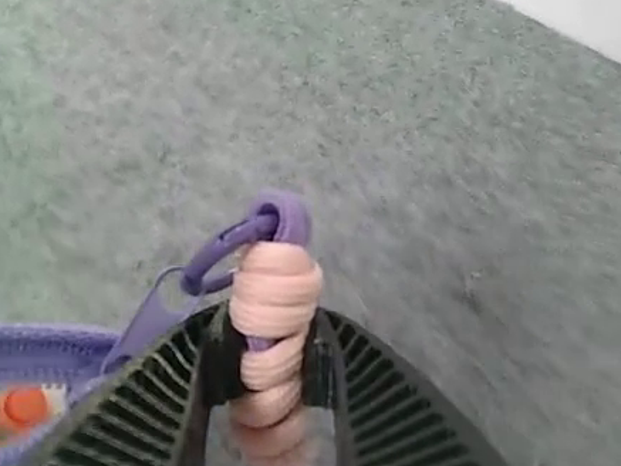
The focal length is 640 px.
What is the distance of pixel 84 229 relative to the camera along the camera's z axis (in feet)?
1.16

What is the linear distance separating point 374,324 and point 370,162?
10.5 cm

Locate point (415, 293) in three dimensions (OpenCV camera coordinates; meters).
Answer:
(0.056, 0.032, 0.344)

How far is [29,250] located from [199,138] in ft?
0.38

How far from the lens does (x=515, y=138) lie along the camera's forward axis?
0.40 m

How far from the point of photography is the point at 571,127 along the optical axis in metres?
0.41

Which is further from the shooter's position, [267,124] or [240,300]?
[267,124]

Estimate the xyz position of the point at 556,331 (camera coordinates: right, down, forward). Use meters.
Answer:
(0.128, 0.051, 0.337)

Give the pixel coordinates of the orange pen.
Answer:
(7, 408)

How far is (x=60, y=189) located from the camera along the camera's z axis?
1.199ft

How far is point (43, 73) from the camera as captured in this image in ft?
1.34

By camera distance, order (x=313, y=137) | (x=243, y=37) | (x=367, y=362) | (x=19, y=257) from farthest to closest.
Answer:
(x=243, y=37)
(x=313, y=137)
(x=19, y=257)
(x=367, y=362)

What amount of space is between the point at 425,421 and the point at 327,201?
28.1 centimetres

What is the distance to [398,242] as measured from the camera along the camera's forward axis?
0.36m

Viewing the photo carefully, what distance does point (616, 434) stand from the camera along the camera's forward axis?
311 mm

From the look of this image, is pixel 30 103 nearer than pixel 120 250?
No

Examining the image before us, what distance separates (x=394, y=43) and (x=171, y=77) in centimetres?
15.6

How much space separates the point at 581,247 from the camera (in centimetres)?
36.4
